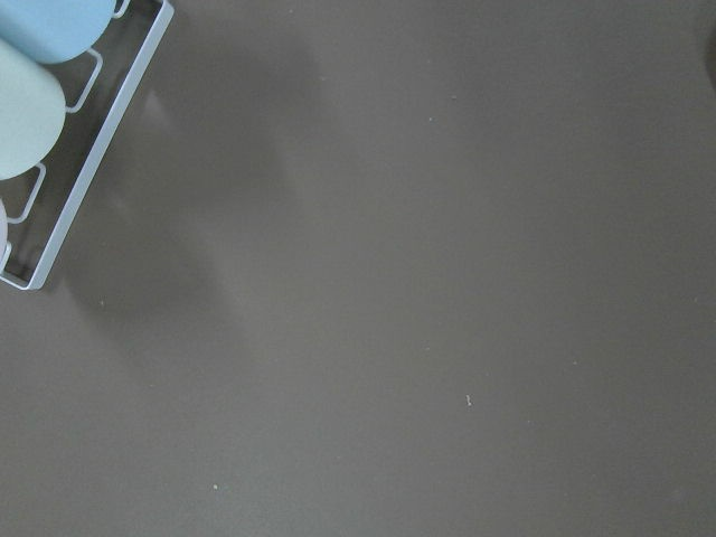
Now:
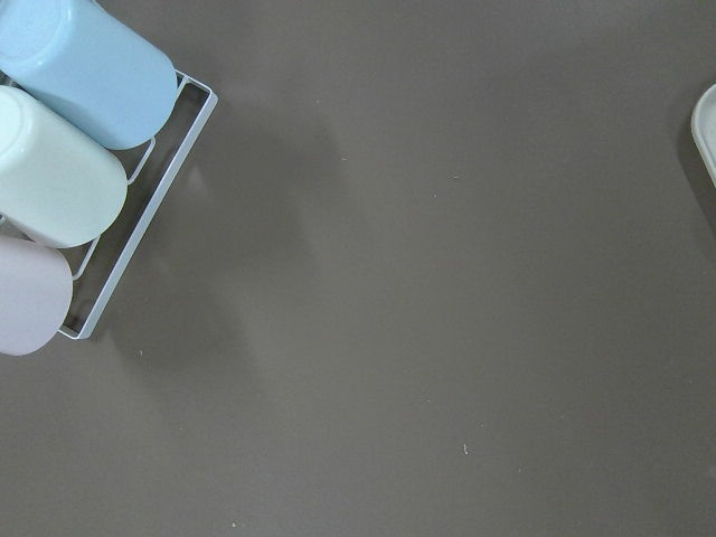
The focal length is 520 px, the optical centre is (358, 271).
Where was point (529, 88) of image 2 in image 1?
out of view
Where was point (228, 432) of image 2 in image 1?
[204, 389]
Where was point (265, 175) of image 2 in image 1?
[233, 98]
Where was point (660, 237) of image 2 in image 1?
[679, 161]
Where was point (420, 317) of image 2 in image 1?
[413, 257]
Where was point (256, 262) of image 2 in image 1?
[227, 199]
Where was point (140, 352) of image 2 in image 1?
[100, 305]
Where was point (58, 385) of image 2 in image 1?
[11, 343]
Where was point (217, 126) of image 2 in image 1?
[175, 42]
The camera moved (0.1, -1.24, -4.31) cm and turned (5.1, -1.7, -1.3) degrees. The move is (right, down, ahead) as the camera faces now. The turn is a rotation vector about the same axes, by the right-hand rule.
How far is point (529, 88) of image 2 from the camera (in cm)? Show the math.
Same point in image 1: out of view, so can't triangulate
Depth by eye ≈ 40.7 cm
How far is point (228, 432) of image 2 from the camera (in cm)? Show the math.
Same point in image 1: (204, 389)
Lens distortion: small
With the camera's turn undone = (204, 389) rotated by (-5.1, 1.7, 1.3) degrees = (214, 434)
Parallax in x = 214 - 228 = -14 px
Pixels from centre = 214 - 358 = -144 px
Depth = (focal length · move right - pixels from centre · move ahead) / parallax = (520 · 0.1 - (-144) · (-4.31)) / (-14) = (52 - 620.64) / (-14) = -568.64 / (-14) = 40.6 cm
